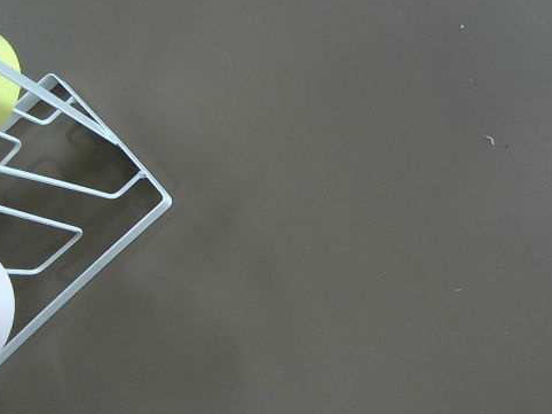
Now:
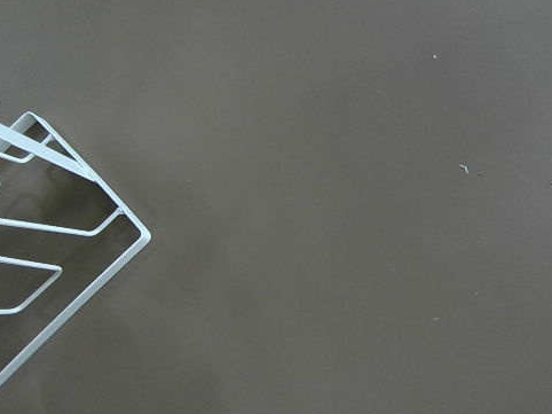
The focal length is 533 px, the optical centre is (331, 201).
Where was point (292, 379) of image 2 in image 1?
[312, 346]
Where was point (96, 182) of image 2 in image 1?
[118, 145]
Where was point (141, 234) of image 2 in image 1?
[162, 198]
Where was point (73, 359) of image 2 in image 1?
[92, 322]
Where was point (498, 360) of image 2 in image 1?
[520, 332]
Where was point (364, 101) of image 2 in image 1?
[390, 70]
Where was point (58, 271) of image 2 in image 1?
[79, 233]
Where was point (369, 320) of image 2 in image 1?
[390, 289]
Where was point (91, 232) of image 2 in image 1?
[112, 194]
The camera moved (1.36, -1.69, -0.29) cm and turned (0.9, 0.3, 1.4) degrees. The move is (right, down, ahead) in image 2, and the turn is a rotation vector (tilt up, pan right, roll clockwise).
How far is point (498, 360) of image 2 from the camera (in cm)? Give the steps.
In image 1: (520, 332)
Lens distortion: small
With the camera's turn undone = (520, 332) rotated by (-0.9, -0.3, -1.4) degrees = (521, 336)
Parallax in y = 336 − 360 = -24 px
Pixels from centre = 336 − 201 = 135 px
Depth = (focal length × move down − pixels from centre × move ahead) ÷ parallax = (533 × (-1.69) − 135 × (-0.29)) ÷ (-24) = (-900.77 − (-39.15)) ÷ (-24) = -861.62 ÷ (-24) = 35.9 cm
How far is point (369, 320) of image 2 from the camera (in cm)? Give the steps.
In image 1: (390, 289)
Lens distortion: small
With the camera's turn undone = (390, 289) rotated by (-0.9, -0.3, -1.4) degrees = (390, 296)
Parallax in y = 296 − 320 = -24 px
Pixels from centre = 296 − 201 = 95 px
Depth = (focal length × move down − pixels from centre × move ahead) ÷ parallax = (533 × (-1.69) − 95 × (-0.29)) ÷ (-24) = (-900.77 − (-27.55)) ÷ (-24) = -873.22 ÷ (-24) = 36.4 cm
